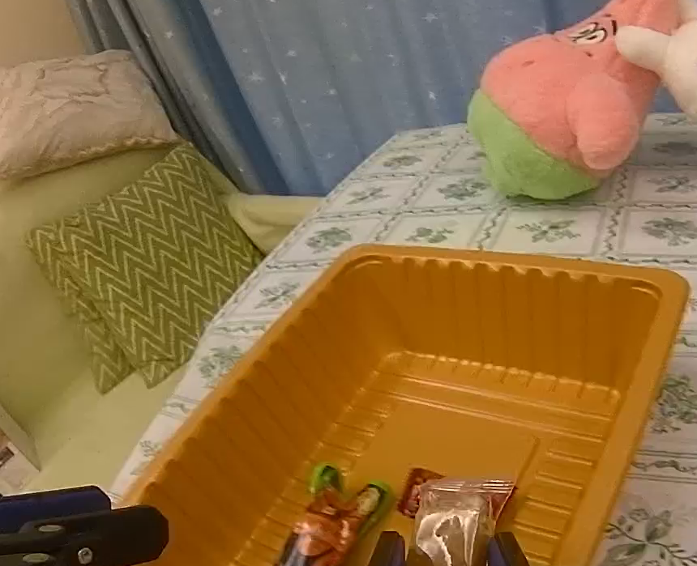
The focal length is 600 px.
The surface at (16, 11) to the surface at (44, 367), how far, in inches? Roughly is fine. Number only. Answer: 37
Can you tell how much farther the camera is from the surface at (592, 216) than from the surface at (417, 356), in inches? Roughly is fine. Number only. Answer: 3
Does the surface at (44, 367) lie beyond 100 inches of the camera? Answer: no
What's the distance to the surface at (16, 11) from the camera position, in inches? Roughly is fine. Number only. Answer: 52
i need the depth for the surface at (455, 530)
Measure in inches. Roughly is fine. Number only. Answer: 5
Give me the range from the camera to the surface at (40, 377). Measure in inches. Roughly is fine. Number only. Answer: 46
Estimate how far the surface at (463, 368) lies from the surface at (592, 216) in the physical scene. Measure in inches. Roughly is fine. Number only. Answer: 7
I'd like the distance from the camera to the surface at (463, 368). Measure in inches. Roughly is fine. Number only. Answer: 14
